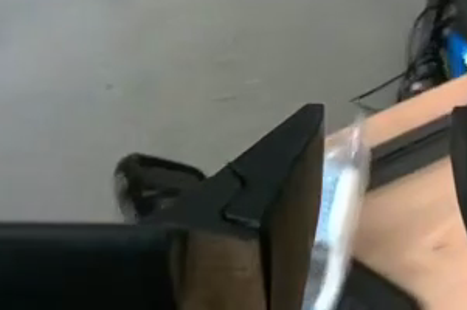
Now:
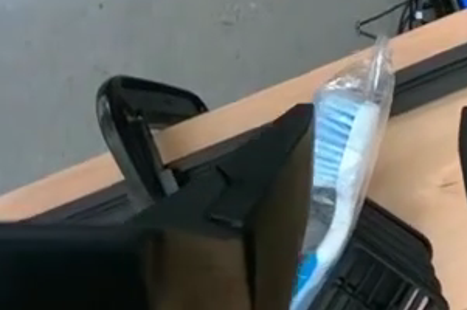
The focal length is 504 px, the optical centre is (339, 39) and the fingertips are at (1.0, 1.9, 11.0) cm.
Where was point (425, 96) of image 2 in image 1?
[418, 162]
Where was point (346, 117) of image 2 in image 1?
[335, 181]
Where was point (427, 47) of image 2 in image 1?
[421, 115]
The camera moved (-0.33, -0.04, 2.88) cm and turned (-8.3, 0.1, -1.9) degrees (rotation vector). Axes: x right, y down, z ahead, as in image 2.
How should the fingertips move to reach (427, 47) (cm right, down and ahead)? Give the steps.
In image 1: (421, 115)
Lens distortion: small
Corrected for the turn = (421, 115) rotated by (8.3, -0.1, 1.9) degrees = (418, 44)
Disparity in x = 418 - 427 = -9 px, too small to triangulate
Estimated depth ≈ 26.0 cm
Right of the camera = (x - centre x) * depth / focal length = (427 - 339) * 26.0 / 504 = 4.5 cm
Down from the camera = (y - centre y) * depth / focal length = (47 - 39) * 26.0 / 504 = 0.4 cm
From the fingertips = (right, down, depth) - fingertips = (4.5, 0.4, 26.0) - (1.0, 1.9, 11.0) = (3.5, -1.5, 15.0) cm
Would closing now pinch that exact spot? no
